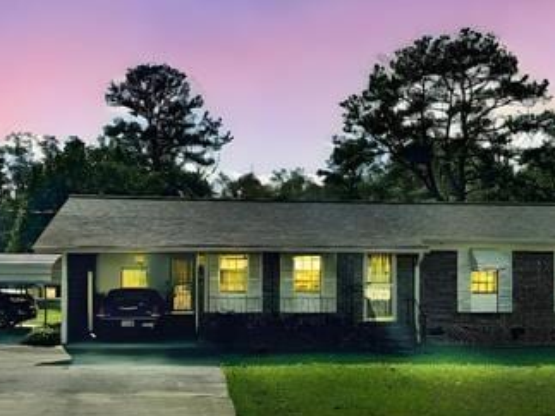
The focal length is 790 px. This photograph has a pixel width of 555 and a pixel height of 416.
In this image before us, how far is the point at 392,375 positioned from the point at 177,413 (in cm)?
582

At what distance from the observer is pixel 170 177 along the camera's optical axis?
65918mm

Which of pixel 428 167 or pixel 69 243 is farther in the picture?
pixel 428 167

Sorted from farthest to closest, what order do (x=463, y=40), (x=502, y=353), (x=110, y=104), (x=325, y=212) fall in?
(x=110, y=104) → (x=463, y=40) → (x=325, y=212) → (x=502, y=353)

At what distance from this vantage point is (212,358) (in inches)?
766

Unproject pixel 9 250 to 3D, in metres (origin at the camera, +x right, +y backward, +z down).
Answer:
(-17.05, -50.55, 2.73)

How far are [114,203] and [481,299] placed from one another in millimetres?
13215

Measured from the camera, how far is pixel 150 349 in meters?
21.4

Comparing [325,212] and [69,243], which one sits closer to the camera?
[69,243]

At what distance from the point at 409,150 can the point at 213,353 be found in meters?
38.9

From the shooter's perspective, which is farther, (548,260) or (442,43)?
(442,43)

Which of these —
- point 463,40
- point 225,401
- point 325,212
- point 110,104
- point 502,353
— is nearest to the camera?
point 225,401

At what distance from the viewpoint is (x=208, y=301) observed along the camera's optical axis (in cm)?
2391

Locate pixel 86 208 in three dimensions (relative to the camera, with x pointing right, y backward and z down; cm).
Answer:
(-651, -2717, 6)

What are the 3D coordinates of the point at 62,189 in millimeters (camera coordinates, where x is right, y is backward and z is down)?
(-13955, -51858, -1114)

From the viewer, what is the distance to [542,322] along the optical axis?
79.5ft

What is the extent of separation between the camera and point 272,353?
2140 cm

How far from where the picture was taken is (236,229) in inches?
980

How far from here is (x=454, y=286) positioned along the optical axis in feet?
79.6

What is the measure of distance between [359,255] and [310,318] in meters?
2.49

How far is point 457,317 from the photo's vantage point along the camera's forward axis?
24.1m

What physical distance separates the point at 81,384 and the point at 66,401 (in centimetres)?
203

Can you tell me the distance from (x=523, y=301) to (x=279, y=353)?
27.0 ft
